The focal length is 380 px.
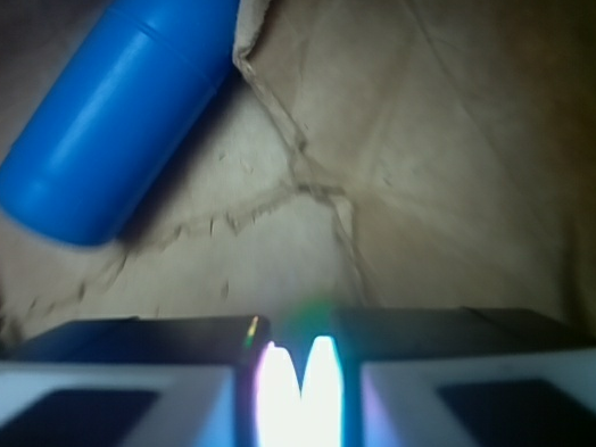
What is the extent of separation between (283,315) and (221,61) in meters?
0.073

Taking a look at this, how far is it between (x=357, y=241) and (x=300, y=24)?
0.064 m

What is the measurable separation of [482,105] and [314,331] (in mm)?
83

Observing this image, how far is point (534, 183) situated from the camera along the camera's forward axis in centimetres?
10.9

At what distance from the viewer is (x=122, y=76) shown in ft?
0.274

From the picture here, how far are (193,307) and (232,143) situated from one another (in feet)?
0.165

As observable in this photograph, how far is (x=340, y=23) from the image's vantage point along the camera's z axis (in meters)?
0.104

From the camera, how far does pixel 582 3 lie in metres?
0.078

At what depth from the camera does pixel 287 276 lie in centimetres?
11.2

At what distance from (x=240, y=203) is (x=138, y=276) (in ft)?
0.125

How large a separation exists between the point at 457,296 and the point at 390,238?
0.085 feet

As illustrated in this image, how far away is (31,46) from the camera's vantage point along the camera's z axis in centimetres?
10.4

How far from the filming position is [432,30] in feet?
0.347

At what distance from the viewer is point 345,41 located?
105 mm

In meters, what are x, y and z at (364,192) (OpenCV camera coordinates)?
(0.020, -0.009, 0.111)

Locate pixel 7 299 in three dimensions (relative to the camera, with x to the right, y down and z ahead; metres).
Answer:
(-0.090, 0.024, 0.109)

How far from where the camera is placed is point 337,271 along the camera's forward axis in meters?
0.112

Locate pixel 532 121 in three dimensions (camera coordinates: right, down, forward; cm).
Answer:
(6.7, -2.9, 10.4)
